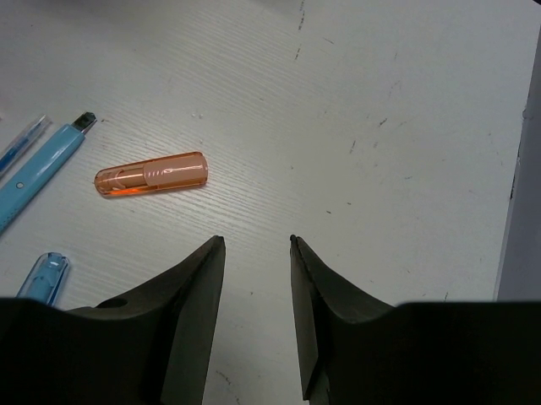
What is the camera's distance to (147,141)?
0.271m

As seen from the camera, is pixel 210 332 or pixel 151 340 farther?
pixel 210 332

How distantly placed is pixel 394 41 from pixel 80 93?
1.010ft

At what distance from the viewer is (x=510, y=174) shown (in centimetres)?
35.8

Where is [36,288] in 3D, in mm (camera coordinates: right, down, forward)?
(-162, 56, 227)

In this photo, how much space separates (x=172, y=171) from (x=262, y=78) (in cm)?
12.3

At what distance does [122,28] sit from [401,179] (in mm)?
288

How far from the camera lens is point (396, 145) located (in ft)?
1.076

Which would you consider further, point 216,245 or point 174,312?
point 216,245

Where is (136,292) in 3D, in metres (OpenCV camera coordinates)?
(-0.034, 0.022, 0.085)

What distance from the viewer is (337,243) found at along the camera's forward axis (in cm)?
29.6

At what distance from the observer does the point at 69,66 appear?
26.5cm

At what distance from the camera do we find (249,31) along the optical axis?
0.309 meters

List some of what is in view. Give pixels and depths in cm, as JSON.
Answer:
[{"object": "orange stub", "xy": [152, 179], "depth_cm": 25.5}]

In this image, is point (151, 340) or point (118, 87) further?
point (118, 87)

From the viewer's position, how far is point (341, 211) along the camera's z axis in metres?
0.302

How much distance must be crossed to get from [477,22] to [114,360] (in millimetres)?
486

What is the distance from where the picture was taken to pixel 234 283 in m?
0.269
